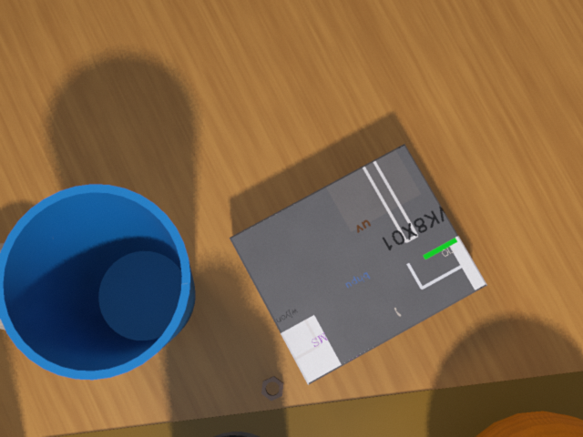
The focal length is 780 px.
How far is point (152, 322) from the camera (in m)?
0.361
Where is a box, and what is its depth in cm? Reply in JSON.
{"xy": [357, 263], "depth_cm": 34.1}
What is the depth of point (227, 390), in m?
0.361
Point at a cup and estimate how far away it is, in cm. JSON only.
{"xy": [94, 282], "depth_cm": 35.6}
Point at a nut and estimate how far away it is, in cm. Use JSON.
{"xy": [266, 393], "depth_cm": 35.5}
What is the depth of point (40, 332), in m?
0.286
